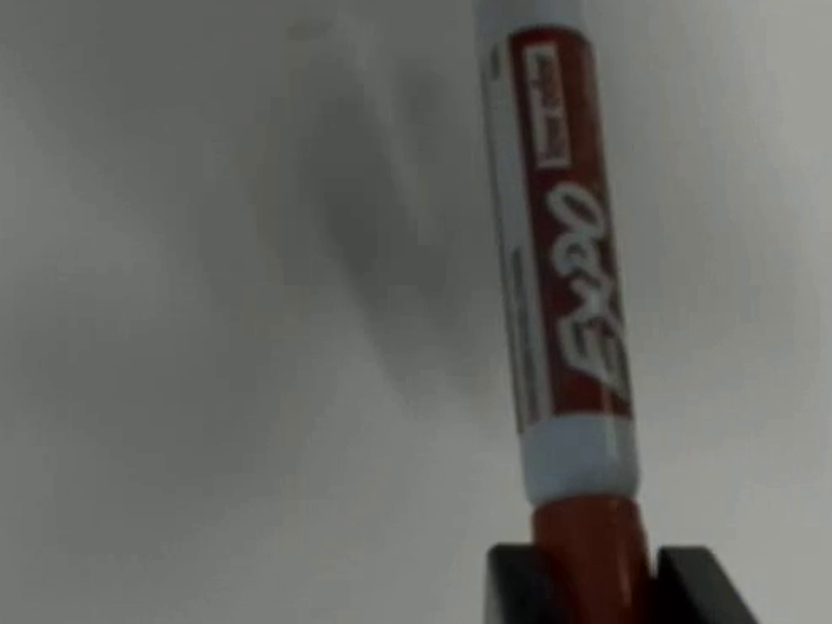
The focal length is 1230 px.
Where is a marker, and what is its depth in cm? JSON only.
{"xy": [554, 237], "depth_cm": 17.5}
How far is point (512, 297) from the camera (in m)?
0.179
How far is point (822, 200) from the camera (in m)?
0.237
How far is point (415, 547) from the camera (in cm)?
22.5
